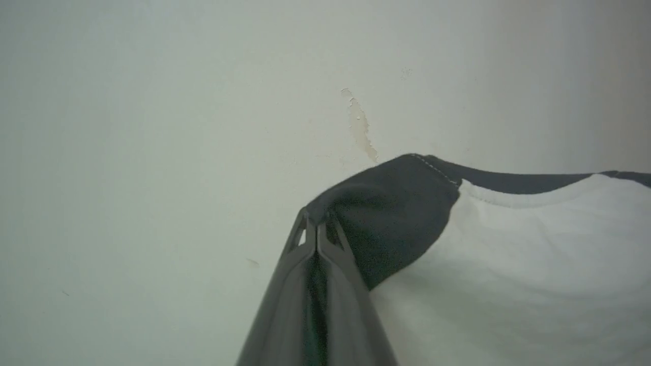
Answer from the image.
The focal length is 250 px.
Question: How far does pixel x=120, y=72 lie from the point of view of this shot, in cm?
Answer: about 24.6 centimeters

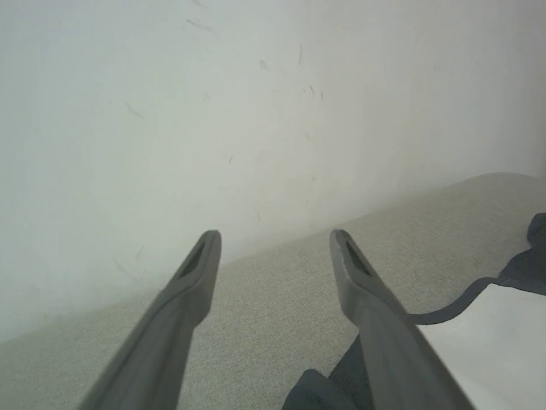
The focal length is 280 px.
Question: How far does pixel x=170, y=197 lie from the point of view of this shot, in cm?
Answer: about 47.8 centimeters

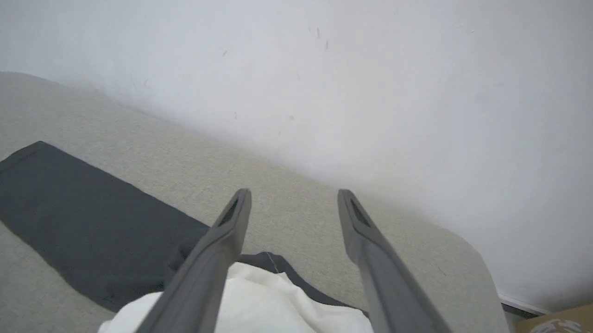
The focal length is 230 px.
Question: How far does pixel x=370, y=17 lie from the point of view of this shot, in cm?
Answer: about 32.0 centimeters

